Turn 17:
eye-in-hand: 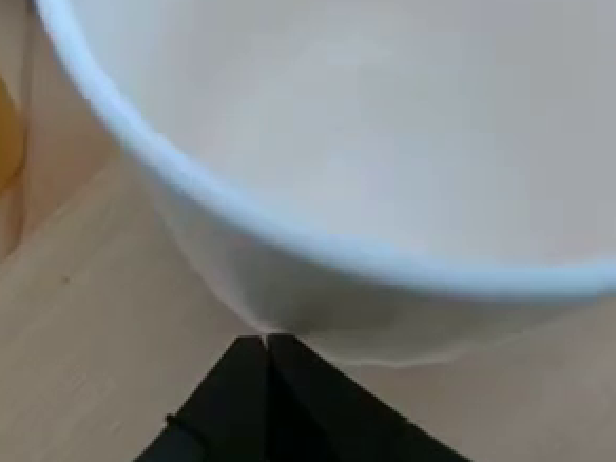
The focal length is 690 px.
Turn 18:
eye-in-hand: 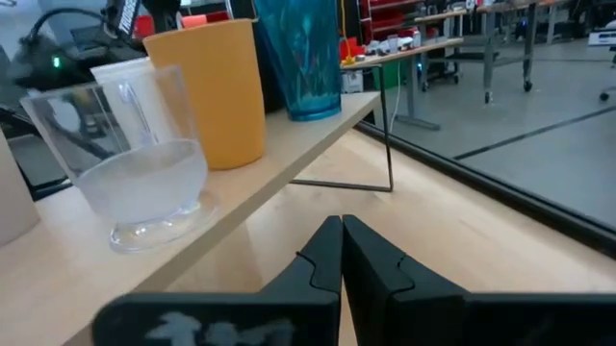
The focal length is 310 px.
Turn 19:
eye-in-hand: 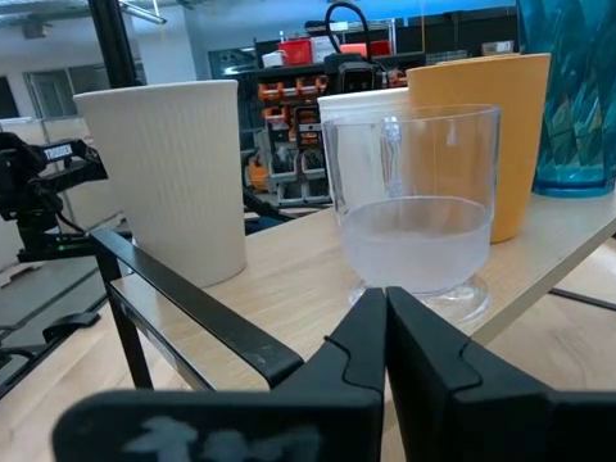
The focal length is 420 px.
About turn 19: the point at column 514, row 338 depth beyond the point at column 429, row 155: 22 cm.
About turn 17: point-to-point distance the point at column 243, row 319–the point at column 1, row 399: 5 cm.
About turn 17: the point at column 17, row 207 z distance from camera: 30 cm.
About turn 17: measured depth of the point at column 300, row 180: 14 cm.
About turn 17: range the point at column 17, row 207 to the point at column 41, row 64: 8 cm.
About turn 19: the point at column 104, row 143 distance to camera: 21 cm.
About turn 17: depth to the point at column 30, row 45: 33 cm.
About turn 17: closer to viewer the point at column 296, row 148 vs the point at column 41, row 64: The point at column 296, row 148.
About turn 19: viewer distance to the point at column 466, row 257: 18 cm.
